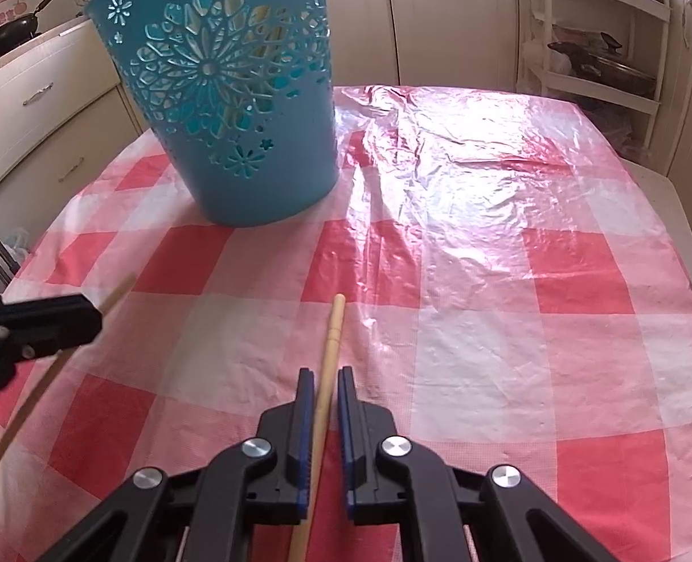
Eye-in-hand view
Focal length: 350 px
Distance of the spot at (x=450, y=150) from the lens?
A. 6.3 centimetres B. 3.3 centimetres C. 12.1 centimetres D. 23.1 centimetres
D.
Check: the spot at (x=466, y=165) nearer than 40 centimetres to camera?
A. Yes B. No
A.
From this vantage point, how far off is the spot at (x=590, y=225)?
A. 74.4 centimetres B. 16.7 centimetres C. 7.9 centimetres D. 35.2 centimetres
B.
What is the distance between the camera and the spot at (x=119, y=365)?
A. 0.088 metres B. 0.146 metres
B.
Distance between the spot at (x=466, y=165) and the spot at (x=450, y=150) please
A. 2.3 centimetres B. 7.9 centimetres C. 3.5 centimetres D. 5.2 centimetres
A.
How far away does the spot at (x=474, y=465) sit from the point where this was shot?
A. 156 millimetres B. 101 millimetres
B.
